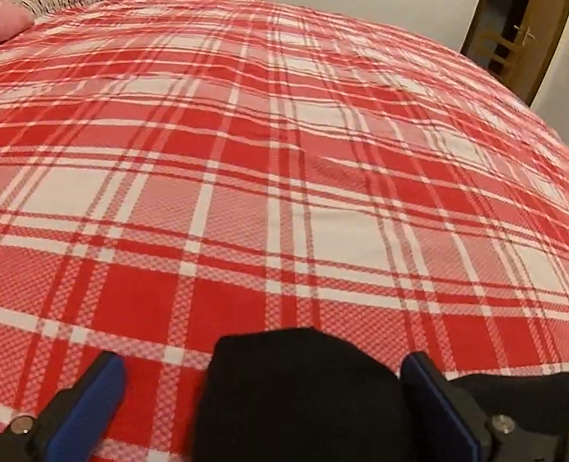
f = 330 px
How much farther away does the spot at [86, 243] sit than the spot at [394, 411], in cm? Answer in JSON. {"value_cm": 4.1}
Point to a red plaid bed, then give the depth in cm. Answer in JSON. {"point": [249, 196], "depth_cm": 19.3}
